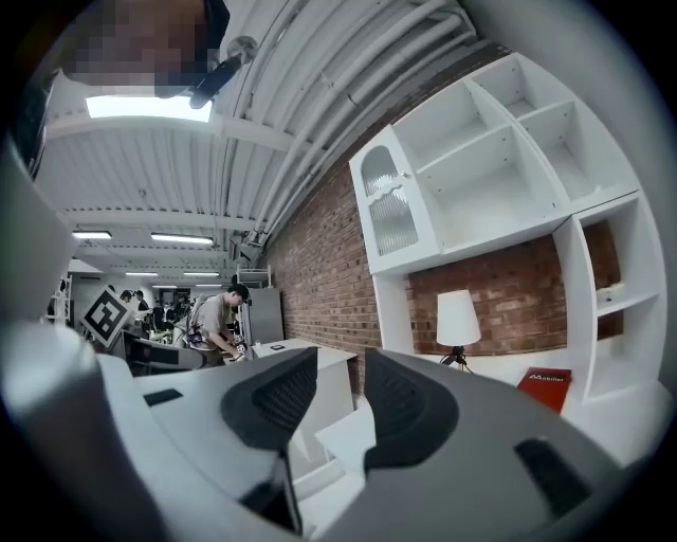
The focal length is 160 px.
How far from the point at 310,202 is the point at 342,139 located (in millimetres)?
864

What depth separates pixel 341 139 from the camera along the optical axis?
119.6 centimetres

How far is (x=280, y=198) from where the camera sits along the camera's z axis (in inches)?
75.58

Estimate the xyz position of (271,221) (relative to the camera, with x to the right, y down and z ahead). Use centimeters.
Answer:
(-112.6, -77.9, 239.6)

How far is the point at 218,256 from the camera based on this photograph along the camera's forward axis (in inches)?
144.58

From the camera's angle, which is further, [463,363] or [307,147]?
[307,147]

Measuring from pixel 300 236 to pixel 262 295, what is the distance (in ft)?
3.72

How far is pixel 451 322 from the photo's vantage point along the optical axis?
0.46m

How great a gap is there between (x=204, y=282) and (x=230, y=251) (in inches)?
63.08

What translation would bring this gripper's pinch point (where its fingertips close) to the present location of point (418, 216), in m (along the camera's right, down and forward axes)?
(0.276, -0.240, 0.405)

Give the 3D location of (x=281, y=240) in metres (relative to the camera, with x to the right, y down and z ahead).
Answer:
(-1.054, -0.520, 2.714)

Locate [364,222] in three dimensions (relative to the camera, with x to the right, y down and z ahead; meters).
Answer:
(0.107, -0.218, 0.717)

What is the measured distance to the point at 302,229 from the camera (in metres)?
2.05

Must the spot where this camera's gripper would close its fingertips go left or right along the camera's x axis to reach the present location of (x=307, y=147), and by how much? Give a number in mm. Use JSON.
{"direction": "left", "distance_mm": 366}

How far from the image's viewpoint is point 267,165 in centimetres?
178.5

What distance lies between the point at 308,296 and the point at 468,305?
1634 mm

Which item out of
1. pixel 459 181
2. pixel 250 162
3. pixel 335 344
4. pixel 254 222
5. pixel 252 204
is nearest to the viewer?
pixel 459 181

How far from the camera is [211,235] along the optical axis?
3.18m

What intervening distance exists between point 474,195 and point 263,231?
9.724ft

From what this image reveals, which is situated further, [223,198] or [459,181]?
[223,198]

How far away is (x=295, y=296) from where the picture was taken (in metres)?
2.16

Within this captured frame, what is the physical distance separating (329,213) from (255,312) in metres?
1.82

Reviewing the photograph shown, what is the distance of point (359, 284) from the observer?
3.945 ft

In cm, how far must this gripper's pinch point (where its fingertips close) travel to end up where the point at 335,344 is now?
145.3

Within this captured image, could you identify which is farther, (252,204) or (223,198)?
(252,204)

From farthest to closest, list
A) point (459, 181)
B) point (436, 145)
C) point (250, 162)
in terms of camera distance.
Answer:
point (250, 162)
point (436, 145)
point (459, 181)

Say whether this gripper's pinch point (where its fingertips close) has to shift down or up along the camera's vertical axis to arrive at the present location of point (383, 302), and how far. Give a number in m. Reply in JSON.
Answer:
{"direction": "down", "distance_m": 0.087}
